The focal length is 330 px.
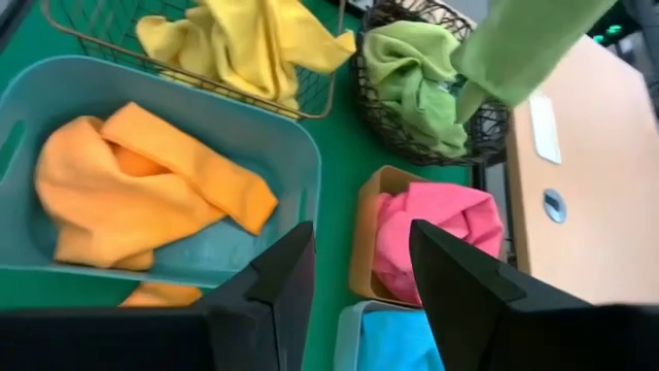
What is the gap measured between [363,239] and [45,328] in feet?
1.474

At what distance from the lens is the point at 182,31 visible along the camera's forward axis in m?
0.405

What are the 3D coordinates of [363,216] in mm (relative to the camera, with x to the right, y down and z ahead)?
(53, 45, 492)

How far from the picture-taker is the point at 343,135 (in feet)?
1.821

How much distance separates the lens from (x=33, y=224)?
0.325m

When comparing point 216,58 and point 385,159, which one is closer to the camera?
point 216,58

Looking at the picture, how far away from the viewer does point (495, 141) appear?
0.567m

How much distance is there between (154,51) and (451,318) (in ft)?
1.555

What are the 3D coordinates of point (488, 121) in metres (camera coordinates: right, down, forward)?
(0.298, -0.120, 0.614)

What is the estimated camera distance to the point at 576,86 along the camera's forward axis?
96.8 cm

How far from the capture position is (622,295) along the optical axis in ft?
2.445

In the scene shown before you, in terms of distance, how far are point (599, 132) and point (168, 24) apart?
3.658 feet

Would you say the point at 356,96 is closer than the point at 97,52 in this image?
No

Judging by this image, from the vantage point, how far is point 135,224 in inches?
13.29

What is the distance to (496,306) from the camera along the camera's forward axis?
60mm

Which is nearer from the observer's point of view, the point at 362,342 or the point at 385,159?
the point at 362,342

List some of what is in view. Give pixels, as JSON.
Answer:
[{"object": "towel", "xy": [520, 46]}]

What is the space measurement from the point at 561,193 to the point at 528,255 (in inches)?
8.72
